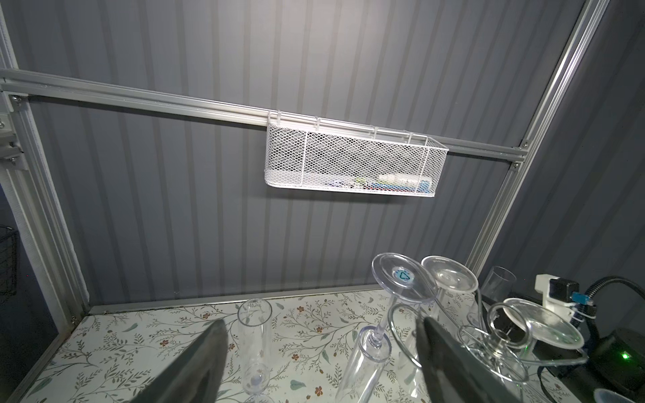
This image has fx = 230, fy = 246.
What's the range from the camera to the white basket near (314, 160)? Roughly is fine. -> About 429 millimetres.
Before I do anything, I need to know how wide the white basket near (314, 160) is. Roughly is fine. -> About 110 millimetres.
